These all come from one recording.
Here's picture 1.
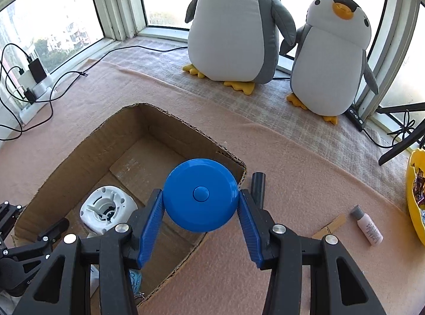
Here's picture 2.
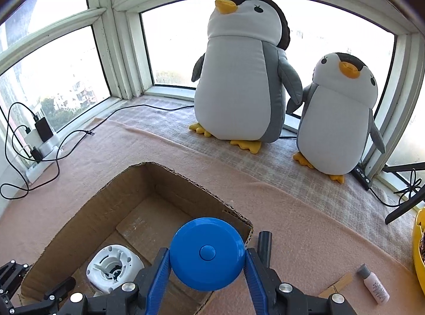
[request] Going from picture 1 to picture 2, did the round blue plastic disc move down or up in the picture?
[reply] Down
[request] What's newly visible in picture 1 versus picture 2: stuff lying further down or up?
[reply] Down
